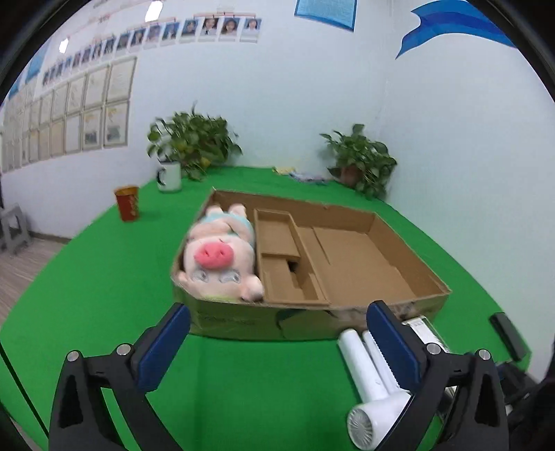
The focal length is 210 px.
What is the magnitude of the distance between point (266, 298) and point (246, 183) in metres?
0.74

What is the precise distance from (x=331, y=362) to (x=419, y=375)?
224mm

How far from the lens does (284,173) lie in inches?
45.94

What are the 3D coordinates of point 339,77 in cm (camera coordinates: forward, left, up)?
(98.5, -38.4, 101.2)

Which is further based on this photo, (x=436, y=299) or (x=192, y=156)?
(x=192, y=156)

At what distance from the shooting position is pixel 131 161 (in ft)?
3.62

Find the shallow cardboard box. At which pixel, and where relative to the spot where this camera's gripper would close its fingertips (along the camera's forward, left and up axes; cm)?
(409, 302), offset (13.3, -19.6, -5.5)

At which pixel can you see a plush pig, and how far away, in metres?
(220, 258), 0.233 metres

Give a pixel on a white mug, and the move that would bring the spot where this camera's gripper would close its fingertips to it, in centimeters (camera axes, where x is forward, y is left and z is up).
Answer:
(169, 177), offset (54.6, 38.8, 26.7)

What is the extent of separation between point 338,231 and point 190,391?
521mm

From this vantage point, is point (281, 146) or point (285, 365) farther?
point (281, 146)

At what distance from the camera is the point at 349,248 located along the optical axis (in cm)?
51.1

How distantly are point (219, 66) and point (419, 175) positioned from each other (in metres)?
1.24

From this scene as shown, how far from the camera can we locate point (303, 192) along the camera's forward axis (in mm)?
924

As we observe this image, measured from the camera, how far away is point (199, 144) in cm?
91.5

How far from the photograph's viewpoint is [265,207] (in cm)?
54.5

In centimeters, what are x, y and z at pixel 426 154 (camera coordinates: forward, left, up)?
(76.7, -70.3, 41.4)

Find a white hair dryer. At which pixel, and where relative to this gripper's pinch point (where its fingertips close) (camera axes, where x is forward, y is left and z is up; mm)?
(364, 378), offset (61, -100, -121)

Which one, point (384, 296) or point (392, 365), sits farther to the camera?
point (384, 296)

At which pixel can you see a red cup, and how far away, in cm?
[127, 207], 45.9 cm

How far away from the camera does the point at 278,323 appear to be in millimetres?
244

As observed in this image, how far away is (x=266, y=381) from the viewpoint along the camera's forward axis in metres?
0.21
